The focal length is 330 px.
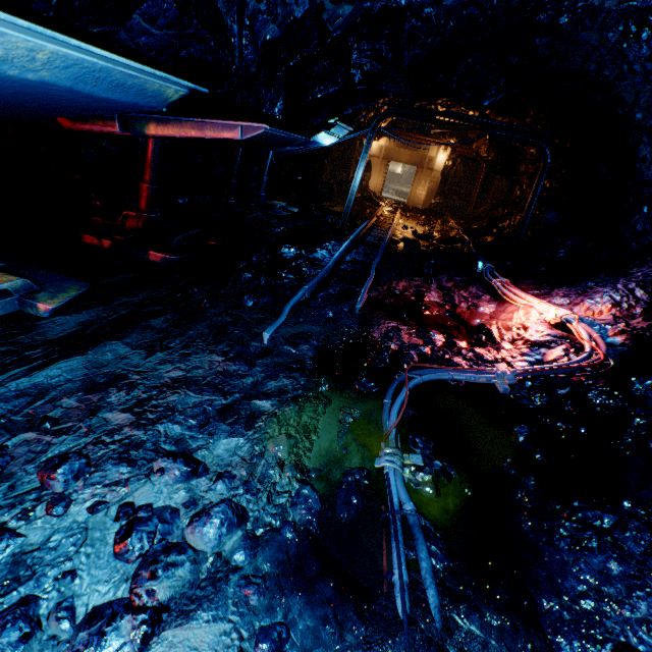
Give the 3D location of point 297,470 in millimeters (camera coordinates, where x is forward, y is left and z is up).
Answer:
(2438, 209, -1078)

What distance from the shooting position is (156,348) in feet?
10.5

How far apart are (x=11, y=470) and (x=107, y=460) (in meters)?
0.49

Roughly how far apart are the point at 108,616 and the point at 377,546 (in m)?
1.46

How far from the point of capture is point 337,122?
7707 millimetres

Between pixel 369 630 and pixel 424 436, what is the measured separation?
1.64 meters

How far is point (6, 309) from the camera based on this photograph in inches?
125

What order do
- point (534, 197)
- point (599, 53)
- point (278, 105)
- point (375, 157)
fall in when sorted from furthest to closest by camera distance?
point (375, 157) > point (534, 197) > point (599, 53) > point (278, 105)

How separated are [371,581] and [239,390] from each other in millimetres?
1750

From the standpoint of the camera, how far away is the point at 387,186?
35.4 metres

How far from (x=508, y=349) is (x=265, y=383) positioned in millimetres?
3273

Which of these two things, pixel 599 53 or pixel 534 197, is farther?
pixel 534 197

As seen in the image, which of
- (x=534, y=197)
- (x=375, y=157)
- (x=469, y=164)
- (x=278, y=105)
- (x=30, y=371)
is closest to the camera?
(x=30, y=371)

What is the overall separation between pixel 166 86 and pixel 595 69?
22.3 feet

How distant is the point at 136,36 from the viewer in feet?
7.55

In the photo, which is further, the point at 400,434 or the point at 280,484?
the point at 400,434

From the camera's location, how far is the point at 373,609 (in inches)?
69.3

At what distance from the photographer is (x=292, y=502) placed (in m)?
2.20

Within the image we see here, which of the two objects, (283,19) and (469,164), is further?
(469,164)

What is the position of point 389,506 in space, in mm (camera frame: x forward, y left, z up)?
(2334, -456, -1295)

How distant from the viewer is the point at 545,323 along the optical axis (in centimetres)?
476

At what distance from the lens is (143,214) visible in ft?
17.6

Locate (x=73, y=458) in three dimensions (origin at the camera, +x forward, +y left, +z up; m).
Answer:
(1.99, 1.54, -0.81)
